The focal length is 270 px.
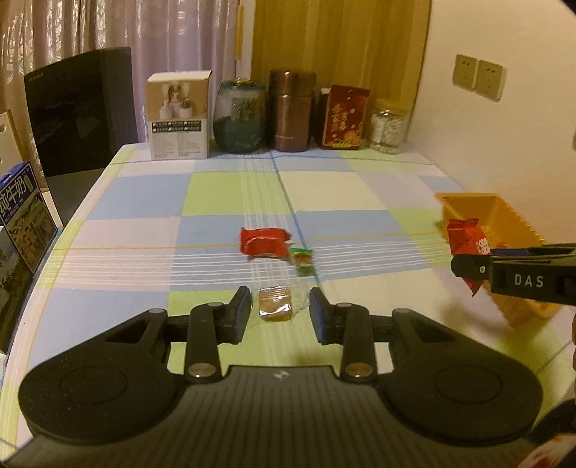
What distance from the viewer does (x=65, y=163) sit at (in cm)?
64.9

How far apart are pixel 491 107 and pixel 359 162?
36.9 centimetres

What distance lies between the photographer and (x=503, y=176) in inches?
17.19

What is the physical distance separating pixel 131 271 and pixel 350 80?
67.6cm

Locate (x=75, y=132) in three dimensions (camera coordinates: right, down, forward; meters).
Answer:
(-0.619, -0.288, 0.601)

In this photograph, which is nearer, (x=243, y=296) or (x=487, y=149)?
(x=243, y=296)

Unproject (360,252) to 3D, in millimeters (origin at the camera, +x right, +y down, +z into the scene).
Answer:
(112, 34, 365)

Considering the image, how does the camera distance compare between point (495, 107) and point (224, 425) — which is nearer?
point (224, 425)

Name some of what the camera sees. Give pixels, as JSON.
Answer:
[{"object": "gold packet", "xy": [274, 305]}]

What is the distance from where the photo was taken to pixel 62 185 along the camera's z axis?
0.689 m

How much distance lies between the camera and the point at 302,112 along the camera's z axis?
57.7 cm

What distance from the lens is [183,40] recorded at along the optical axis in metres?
1.087

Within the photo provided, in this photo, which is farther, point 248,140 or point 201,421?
point 248,140

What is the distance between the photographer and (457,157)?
22.65 inches

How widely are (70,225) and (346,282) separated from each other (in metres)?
0.440

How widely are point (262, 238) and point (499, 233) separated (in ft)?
1.532

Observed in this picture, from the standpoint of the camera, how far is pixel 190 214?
0.404m

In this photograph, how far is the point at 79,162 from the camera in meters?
0.662
